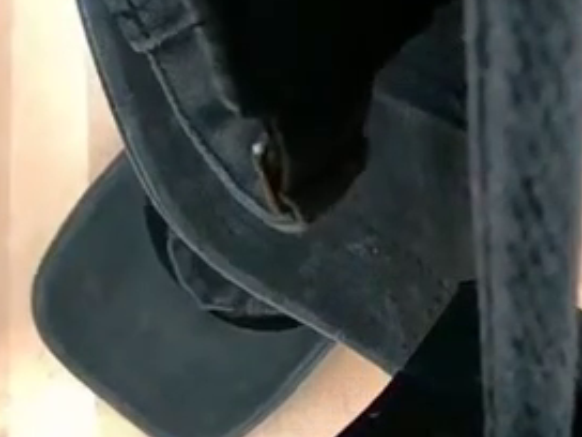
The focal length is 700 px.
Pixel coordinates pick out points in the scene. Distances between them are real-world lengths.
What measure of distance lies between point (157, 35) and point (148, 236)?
297 mm

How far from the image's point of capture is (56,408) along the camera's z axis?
0.436 meters

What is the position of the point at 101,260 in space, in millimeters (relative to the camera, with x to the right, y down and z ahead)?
(-103, 23, 423)

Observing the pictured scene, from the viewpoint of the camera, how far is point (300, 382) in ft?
1.305

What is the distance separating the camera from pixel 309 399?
0.428 meters

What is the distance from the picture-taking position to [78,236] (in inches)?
16.41

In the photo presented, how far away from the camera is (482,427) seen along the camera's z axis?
0.062 metres

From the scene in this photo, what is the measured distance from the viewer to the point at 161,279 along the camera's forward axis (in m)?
0.429

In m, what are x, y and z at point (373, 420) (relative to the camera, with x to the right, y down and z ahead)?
(0.008, 0.019, 0.066)

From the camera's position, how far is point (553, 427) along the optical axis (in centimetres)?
5.9

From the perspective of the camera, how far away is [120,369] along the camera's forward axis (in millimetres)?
424

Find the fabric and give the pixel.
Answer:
[525, 116]

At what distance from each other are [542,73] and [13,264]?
1.477ft

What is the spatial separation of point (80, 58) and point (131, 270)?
0.161 meters
